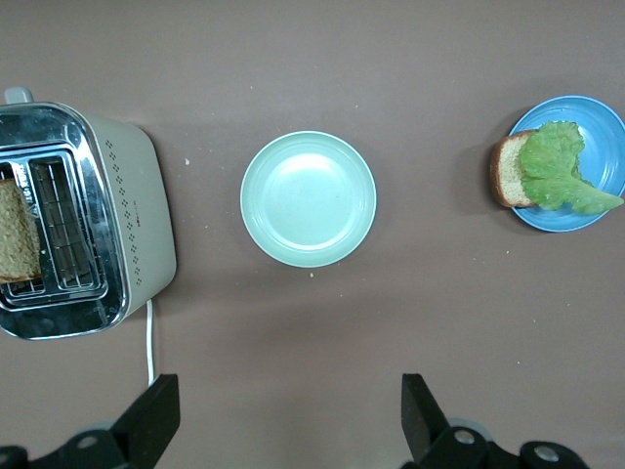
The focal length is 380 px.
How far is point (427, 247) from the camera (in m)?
0.594
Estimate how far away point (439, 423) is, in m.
0.114
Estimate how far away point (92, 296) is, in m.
0.406
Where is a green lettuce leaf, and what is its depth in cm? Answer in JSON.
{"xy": [552, 180], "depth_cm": 52.9}
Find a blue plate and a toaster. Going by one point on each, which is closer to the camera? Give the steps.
Blue plate: at (602, 129), depth ≈ 56.2 cm
Toaster: at (85, 171), depth ≈ 38.4 cm
Depths: 38.4 < 56.2
Answer: toaster
